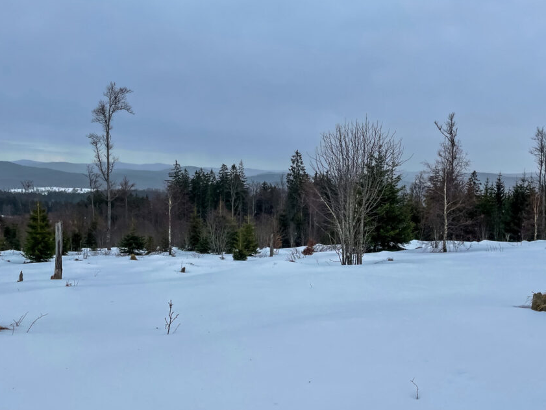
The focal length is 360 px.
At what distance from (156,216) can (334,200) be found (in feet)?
146

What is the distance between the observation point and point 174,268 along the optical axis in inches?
542

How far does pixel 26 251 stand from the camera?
818 inches

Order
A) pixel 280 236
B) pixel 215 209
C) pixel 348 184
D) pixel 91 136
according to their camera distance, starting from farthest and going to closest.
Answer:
1. pixel 215 209
2. pixel 280 236
3. pixel 91 136
4. pixel 348 184

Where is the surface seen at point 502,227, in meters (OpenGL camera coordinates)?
(22.65, -2.18, -34.81)

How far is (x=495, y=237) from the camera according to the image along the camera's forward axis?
33.1 meters

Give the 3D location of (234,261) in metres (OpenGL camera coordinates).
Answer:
(-1.81, -2.69, -17.03)

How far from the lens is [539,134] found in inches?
1086

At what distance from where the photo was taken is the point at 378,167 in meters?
11.0

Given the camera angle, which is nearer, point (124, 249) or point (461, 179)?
point (461, 179)

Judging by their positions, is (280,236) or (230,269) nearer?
(230,269)

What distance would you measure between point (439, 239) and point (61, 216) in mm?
41752

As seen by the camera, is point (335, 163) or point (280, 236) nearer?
point (335, 163)

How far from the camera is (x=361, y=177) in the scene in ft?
34.2

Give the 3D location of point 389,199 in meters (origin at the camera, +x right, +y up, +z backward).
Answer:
(5.24, 0.25, -16.11)

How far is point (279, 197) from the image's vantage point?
2100 inches

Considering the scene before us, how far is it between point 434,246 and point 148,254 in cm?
1863

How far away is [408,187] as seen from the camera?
41181 mm

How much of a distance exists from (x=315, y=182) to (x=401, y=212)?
261 inches

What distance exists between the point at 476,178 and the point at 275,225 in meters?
25.9

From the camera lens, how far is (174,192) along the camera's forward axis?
128 feet

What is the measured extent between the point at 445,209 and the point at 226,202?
40.7m

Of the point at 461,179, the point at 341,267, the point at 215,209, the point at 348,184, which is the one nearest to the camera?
the point at 341,267
